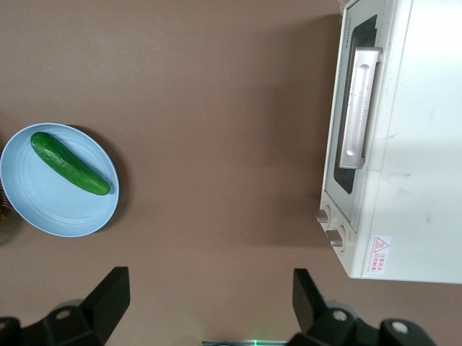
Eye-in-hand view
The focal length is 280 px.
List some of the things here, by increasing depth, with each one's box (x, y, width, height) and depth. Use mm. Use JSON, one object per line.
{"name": "white toaster oven", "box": [318, 0, 144, 283], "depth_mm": 324}
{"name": "green cucumber", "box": [30, 132, 80, 63], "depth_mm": 499}
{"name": "light blue plate", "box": [0, 123, 119, 114], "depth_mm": 559}

